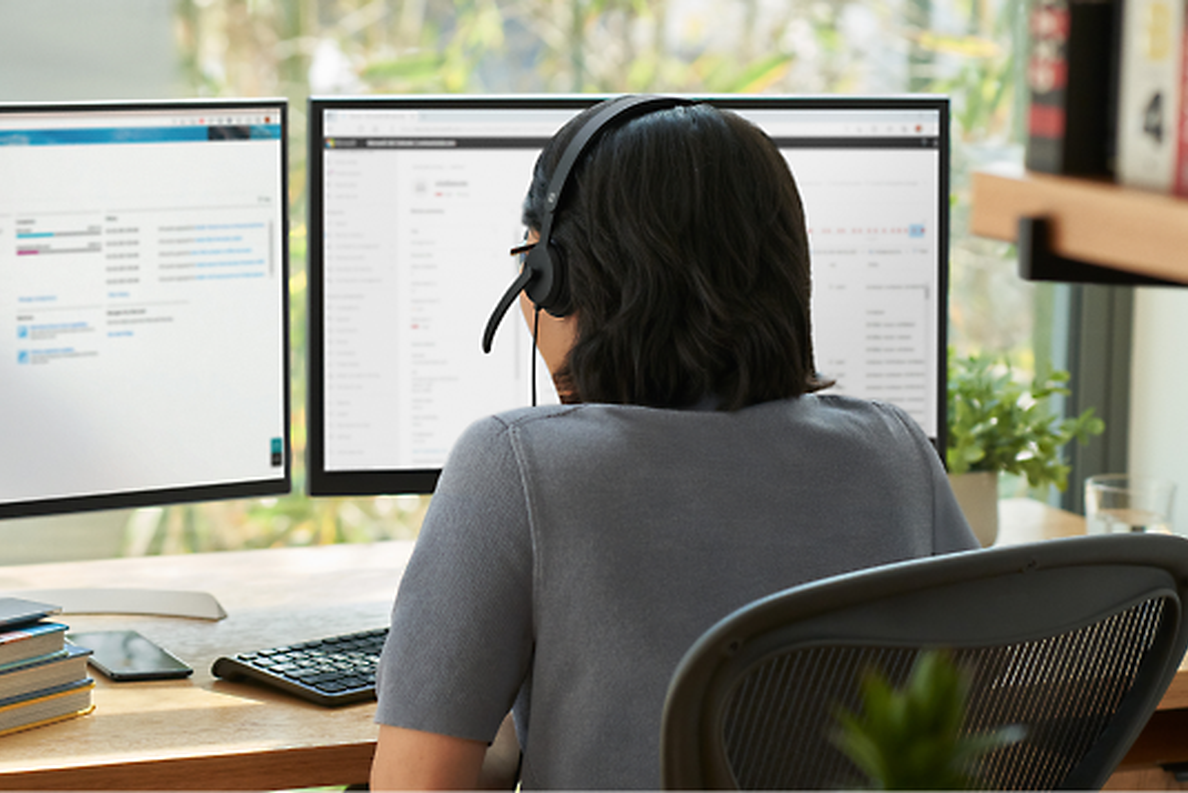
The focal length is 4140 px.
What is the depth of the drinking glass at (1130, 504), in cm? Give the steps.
Opposite edges: (1084, 504), (1173, 504)
True size ≈ 9.1 cm
Size in pixels = 1173 - 1084 = 89 px
Distance from the camera = focal length * true size / size in pixels = 4140 * 9.1 / 89 = 423.3 cm
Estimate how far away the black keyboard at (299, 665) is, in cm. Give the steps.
Opposite edges: (211, 673), (386, 642)
True size ≈ 16.0 cm
Size in pixels = sqrt((386 - 211)^2 + (673 - 642)^2) = 178 px
Distance from the camera = focal length * true size / size in pixels = 4140 * 16.0 / 178 = 372.1 cm
